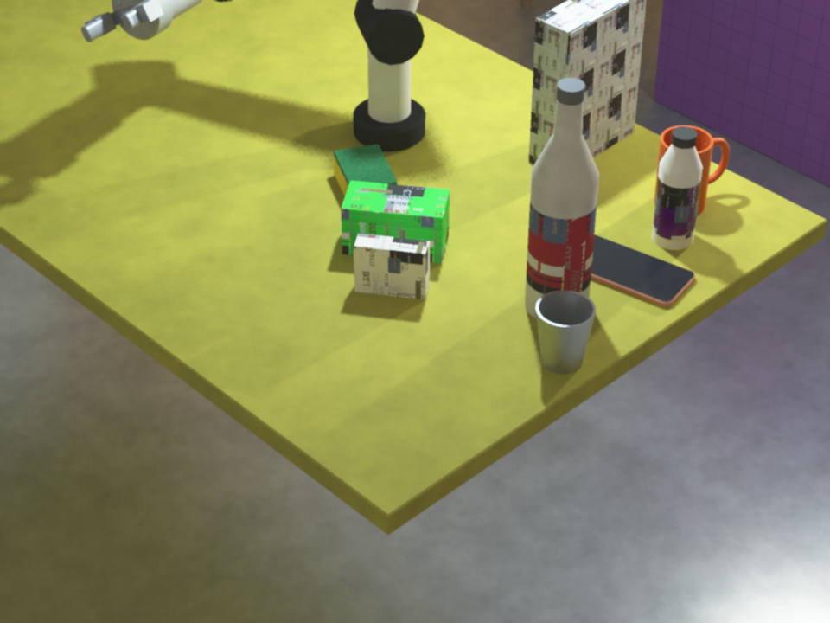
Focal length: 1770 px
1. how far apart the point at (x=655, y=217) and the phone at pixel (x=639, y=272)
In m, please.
0.09 meters
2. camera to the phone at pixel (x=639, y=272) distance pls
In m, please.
2.14 meters
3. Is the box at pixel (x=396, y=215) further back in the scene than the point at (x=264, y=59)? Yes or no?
No
